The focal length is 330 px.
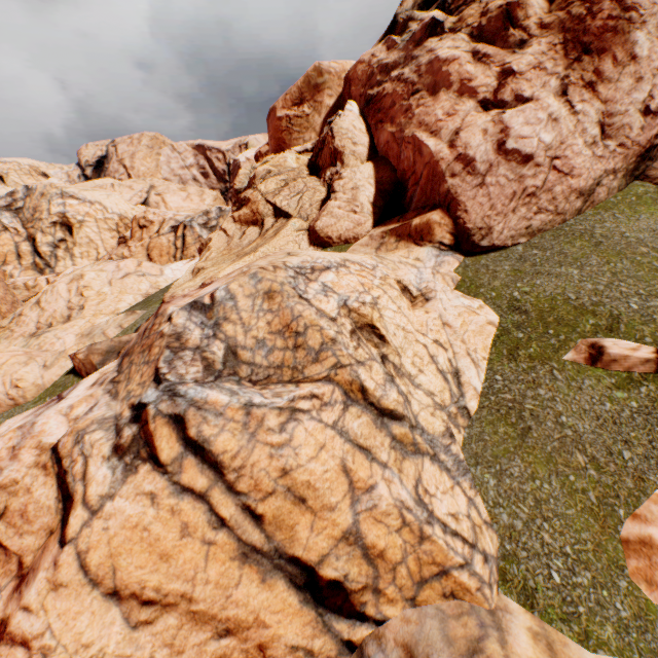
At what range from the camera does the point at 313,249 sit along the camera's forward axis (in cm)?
817

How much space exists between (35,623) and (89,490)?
1.14 meters

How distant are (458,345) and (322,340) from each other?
2.45 metres

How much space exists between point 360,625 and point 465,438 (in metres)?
2.45

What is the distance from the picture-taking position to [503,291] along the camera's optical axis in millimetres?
5738

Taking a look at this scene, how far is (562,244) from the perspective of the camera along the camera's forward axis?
5.83m

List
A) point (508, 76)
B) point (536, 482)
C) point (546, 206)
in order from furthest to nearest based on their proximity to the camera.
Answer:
1. point (508, 76)
2. point (546, 206)
3. point (536, 482)

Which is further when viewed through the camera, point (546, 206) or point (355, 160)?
point (355, 160)

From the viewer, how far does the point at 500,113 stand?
6414 millimetres

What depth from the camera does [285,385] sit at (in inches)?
143

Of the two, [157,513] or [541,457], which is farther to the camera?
[541,457]

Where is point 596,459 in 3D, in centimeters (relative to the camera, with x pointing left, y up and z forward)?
(-313, -152, 384)

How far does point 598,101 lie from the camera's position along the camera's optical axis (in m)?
6.11

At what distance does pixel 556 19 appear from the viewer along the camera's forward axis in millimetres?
6469

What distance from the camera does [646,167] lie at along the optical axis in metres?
6.29

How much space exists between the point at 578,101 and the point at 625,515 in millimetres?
6994

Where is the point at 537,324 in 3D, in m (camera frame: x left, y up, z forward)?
(-3.20, 0.07, 5.06)

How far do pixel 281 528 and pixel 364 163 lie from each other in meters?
8.66

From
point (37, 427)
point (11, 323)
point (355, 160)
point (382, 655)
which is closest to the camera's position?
point (382, 655)

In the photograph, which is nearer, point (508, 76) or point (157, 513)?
point (157, 513)

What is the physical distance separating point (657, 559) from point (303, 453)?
3618 mm

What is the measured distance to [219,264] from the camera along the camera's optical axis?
8586 millimetres

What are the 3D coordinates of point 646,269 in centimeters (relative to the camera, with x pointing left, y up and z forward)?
(-478, 89, 496)
